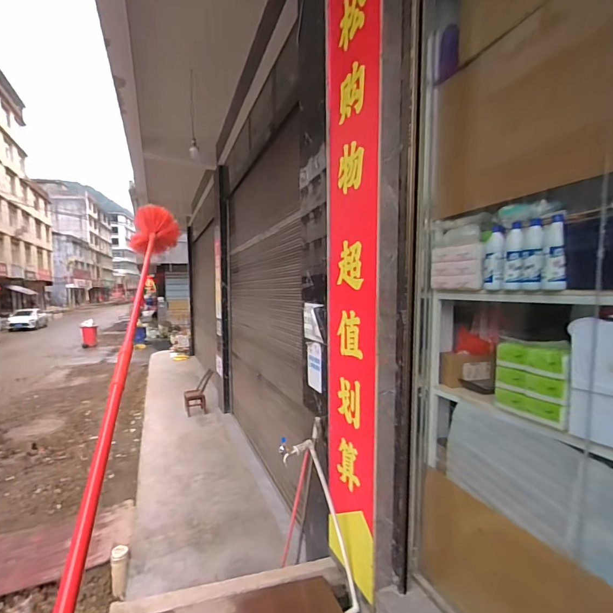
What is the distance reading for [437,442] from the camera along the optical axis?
1696 mm

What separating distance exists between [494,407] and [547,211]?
690mm

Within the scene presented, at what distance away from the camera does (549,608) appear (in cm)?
131.4

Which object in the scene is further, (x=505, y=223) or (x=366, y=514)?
(x=366, y=514)

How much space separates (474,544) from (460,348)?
2.636 ft

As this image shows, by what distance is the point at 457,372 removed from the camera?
164.5 centimetres

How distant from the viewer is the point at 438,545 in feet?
5.394

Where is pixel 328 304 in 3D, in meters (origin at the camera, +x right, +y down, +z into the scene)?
(0.112, -0.001, 2.050)

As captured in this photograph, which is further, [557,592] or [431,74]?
[431,74]

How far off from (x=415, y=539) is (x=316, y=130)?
2.416 metres

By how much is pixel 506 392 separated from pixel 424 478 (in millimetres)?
609

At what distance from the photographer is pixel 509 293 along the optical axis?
141.4cm

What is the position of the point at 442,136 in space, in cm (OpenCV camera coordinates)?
(62.6, -78.3, 184.9)

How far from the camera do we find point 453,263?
5.322 feet

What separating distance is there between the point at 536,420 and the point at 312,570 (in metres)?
1.413

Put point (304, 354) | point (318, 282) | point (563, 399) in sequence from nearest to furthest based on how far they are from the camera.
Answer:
1. point (563, 399)
2. point (318, 282)
3. point (304, 354)

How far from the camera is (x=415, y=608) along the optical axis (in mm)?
1578

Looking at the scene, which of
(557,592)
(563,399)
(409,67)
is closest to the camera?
(563,399)

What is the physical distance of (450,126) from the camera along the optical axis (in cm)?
179.4

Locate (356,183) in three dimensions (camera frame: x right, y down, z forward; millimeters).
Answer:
(226, -562, 1796)

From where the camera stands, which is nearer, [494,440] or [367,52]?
[494,440]

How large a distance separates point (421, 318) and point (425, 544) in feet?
3.350

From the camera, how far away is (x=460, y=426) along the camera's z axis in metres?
1.513
